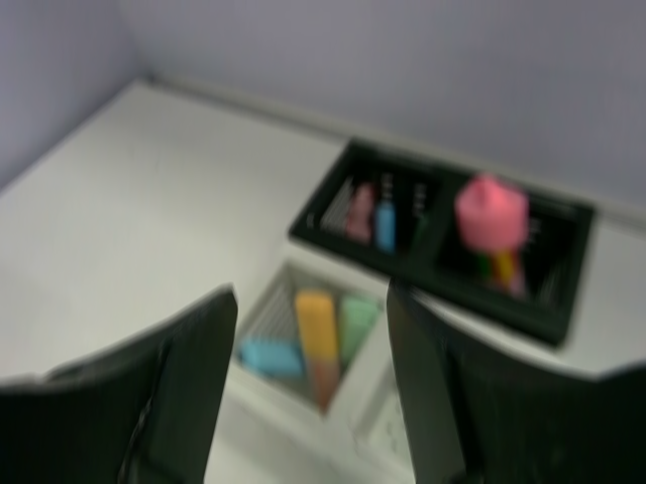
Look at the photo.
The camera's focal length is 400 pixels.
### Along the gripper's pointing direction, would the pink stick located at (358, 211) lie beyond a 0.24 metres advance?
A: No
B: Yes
A

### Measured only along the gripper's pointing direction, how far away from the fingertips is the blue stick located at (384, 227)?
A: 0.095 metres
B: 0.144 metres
B

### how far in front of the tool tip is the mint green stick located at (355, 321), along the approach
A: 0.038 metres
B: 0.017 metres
A

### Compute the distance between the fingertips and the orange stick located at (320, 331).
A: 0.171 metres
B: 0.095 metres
B

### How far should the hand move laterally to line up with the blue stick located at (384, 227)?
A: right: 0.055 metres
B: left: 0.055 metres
A

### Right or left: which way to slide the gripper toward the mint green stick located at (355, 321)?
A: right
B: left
A

